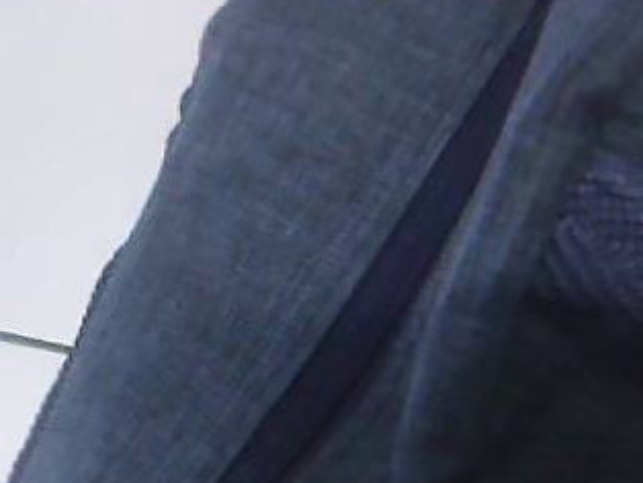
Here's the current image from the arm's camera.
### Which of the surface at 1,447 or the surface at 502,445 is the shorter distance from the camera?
The surface at 502,445

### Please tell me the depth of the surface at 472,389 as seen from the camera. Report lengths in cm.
11.5 cm

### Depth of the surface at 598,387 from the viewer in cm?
12.1 cm

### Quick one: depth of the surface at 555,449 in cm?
11.9 cm

